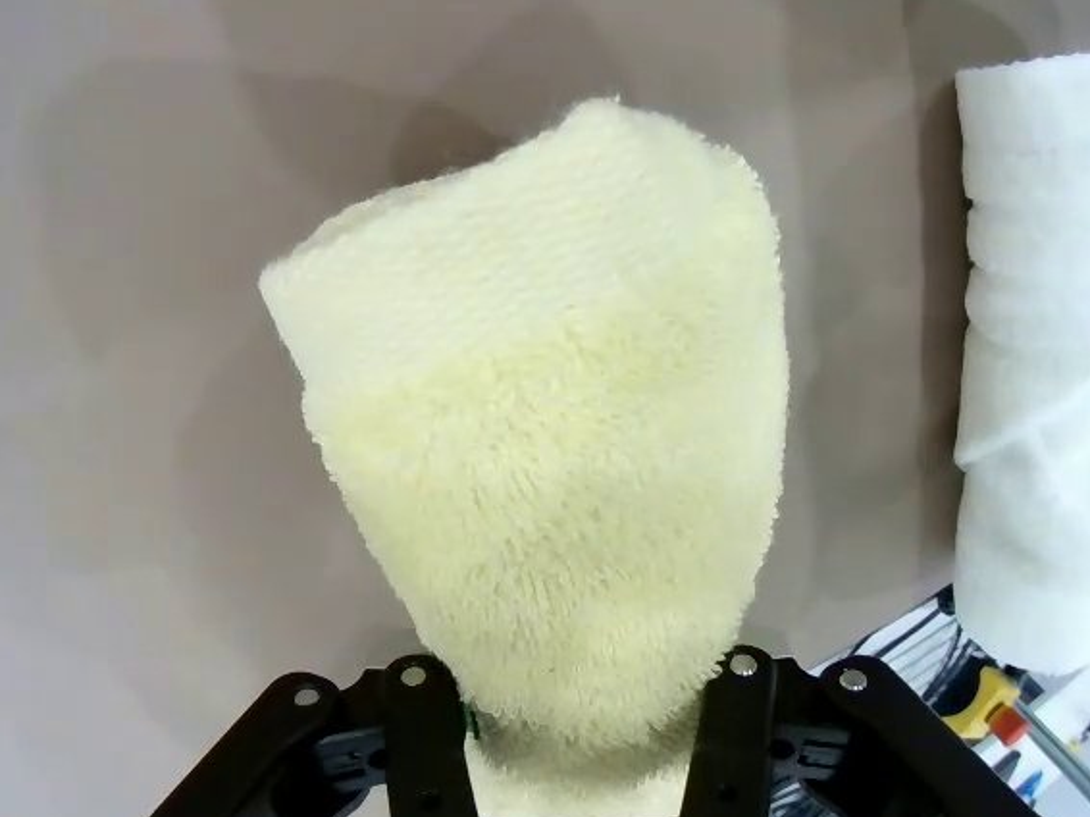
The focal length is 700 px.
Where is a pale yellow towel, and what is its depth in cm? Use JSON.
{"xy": [551, 478], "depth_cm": 9.3}
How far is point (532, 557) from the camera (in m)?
0.10
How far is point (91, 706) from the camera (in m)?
0.16
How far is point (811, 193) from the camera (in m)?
0.17
